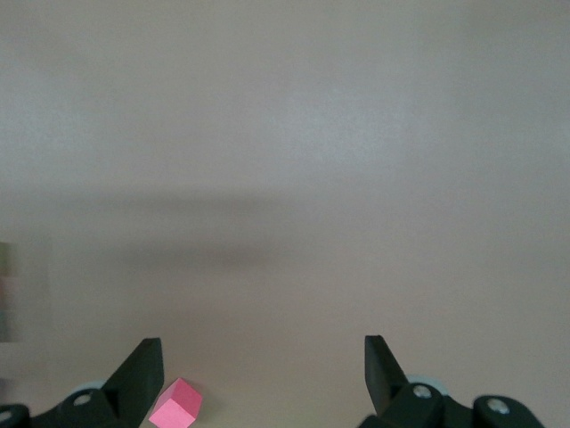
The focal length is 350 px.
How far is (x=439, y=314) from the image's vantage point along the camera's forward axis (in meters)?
0.64

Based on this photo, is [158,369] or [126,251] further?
[126,251]

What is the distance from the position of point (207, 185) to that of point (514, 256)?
1.851 feet

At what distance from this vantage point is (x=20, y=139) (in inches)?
22.73

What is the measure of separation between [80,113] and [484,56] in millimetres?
677

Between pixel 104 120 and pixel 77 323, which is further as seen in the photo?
pixel 77 323

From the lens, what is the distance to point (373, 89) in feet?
1.87

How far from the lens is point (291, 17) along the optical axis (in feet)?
1.81

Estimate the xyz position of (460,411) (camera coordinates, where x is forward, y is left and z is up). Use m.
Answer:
(0.102, -0.052, -0.059)

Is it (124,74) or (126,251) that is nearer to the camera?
(124,74)

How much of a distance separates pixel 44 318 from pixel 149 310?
0.642ft

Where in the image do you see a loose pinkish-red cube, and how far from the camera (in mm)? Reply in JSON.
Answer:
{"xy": [175, 406], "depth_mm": 597}

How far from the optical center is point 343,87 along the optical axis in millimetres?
570

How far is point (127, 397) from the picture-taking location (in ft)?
0.38

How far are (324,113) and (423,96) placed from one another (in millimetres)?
168

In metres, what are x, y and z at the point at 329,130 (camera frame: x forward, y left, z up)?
(0.581, -0.072, 0.143)

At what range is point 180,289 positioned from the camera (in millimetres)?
623

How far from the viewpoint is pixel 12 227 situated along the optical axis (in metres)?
0.60
